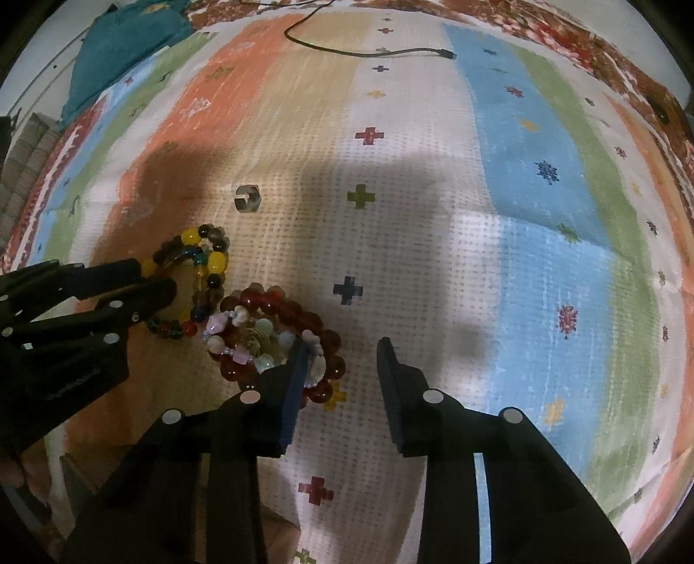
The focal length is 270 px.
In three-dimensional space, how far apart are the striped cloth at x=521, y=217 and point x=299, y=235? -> approximately 14.2 cm
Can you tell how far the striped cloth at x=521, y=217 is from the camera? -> approximately 14.3 cm
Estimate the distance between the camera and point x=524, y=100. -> approximately 18.2 cm
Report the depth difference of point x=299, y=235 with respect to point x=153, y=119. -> approximately -5.4 cm
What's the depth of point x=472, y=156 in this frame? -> approximately 16.0 cm
